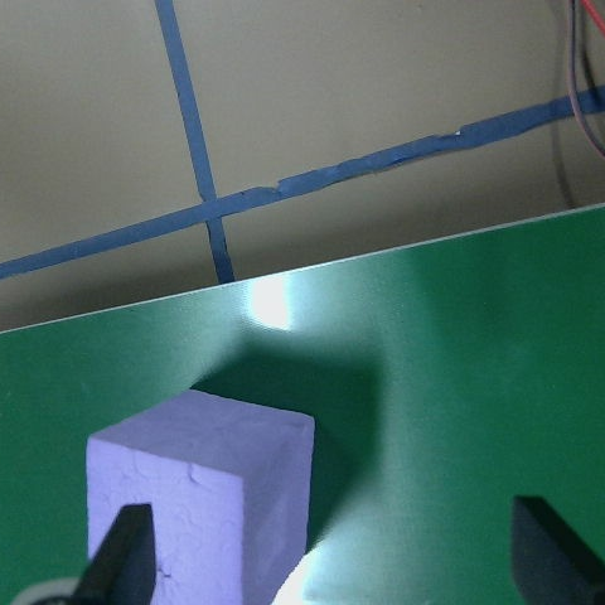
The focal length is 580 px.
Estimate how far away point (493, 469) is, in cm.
19.5
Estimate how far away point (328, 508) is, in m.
0.223
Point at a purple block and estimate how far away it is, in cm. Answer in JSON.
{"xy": [219, 465], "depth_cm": 18.3}
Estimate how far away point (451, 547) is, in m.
0.203
